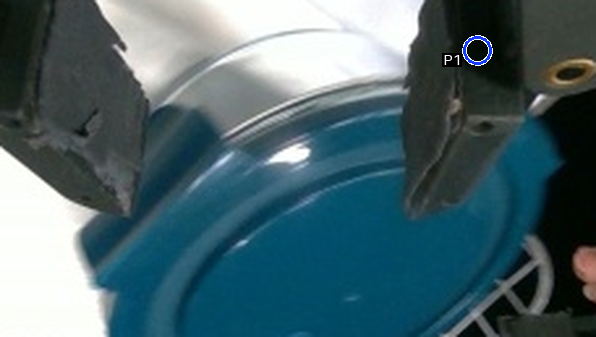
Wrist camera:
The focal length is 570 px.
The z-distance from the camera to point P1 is 7.4 cm.
